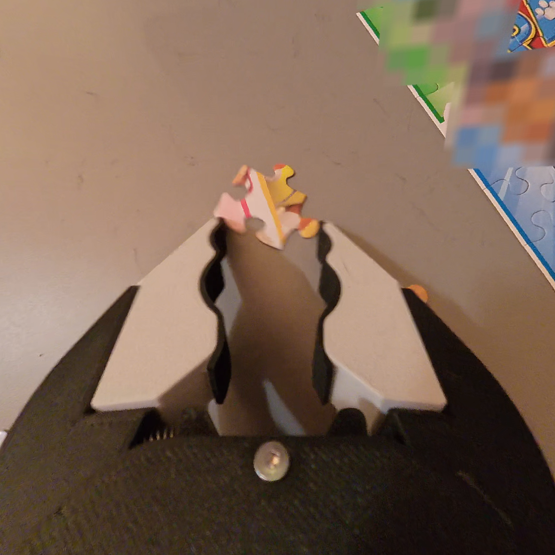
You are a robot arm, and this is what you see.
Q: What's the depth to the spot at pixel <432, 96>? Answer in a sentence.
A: From the lens, the spot at pixel <432, 96> is about 16.6 cm away.
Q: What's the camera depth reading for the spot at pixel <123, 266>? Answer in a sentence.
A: The spot at pixel <123, 266> sits 14.7 cm from the camera.
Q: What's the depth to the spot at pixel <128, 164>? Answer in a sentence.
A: Relative to the camera, the spot at pixel <128, 164> sits at a depth of 15.4 cm.
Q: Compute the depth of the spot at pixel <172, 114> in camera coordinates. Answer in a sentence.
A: The distance between the camera and the spot at pixel <172, 114> comes out to 15.9 cm.
